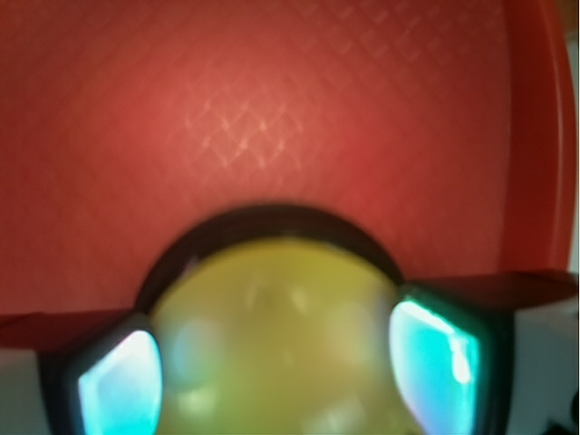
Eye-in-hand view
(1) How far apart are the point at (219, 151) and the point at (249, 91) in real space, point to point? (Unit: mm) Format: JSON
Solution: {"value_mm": 20}
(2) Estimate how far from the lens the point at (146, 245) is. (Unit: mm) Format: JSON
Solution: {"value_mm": 88}
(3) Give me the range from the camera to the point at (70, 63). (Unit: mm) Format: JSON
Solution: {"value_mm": 80}
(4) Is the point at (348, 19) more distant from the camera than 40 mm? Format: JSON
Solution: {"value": true}
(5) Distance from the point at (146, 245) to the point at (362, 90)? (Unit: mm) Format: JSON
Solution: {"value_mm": 81}
